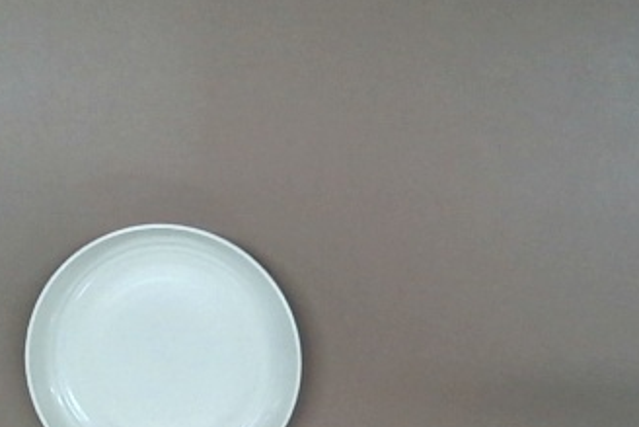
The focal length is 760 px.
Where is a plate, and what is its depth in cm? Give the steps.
Position in the image: (164, 340)
Edge pixels: (26, 360), (300, 360)
Size in the image = 300 - 26 = 274 px
Actual size ≈ 19.9 cm
Depth = focal length × actual size / size in the image = 760 × 19.9 / 274 = 55.2 cm
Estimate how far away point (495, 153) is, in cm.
53.7
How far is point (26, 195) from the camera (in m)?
0.552
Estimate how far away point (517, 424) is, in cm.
56.4
